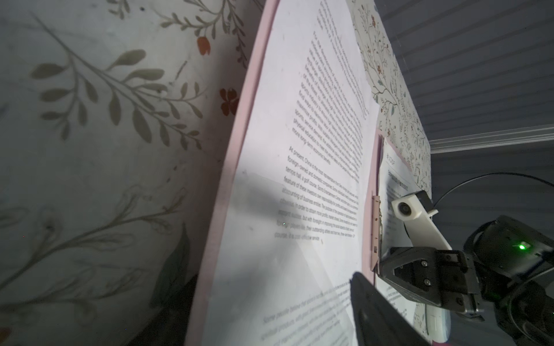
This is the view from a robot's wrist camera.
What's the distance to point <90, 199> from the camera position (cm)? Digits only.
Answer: 7.3
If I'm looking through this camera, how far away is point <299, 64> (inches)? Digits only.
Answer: 4.4
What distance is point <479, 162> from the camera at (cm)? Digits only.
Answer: 69.5
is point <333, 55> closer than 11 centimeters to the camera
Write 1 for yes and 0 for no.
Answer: 0
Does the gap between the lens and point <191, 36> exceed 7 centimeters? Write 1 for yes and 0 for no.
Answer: 1
